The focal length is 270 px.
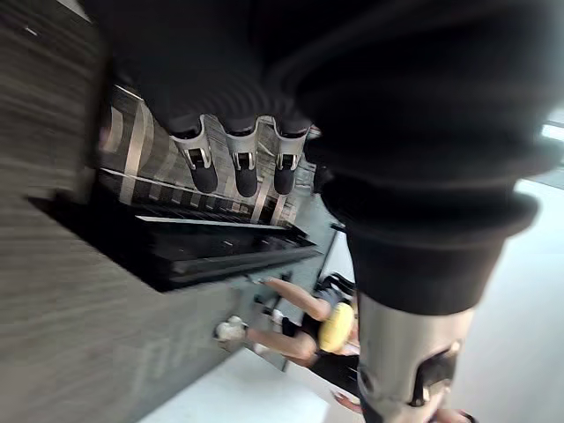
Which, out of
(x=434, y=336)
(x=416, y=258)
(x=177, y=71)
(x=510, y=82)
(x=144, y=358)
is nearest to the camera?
(x=510, y=82)

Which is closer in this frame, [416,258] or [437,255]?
[437,255]

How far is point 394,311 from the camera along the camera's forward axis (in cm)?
13.6

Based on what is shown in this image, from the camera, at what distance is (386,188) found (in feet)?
0.21

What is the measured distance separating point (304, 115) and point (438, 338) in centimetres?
13.0

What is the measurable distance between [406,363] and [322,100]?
15.2 cm

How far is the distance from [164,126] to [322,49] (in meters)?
0.07

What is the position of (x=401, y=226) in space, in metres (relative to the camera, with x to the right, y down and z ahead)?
(0.028, 0.002, 0.066)

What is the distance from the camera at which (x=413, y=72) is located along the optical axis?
4.6 cm

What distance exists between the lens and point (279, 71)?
0.197 feet

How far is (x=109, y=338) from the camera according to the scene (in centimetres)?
96.6

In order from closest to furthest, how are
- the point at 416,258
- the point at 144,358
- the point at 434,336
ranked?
1. the point at 416,258
2. the point at 434,336
3. the point at 144,358

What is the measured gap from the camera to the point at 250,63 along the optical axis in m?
0.06

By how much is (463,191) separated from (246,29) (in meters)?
0.06

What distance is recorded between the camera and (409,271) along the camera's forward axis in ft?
0.38

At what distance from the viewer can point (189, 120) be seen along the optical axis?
0.10m

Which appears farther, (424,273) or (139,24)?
(424,273)

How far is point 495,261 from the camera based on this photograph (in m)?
0.08

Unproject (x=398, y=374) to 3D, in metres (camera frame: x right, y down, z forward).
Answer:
(0.065, 0.092, 0.159)

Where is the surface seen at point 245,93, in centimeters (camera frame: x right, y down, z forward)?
(-1.2, -3.3, 7.1)

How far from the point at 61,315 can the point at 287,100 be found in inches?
40.67

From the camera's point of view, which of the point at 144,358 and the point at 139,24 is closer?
the point at 139,24

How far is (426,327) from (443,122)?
0.380ft
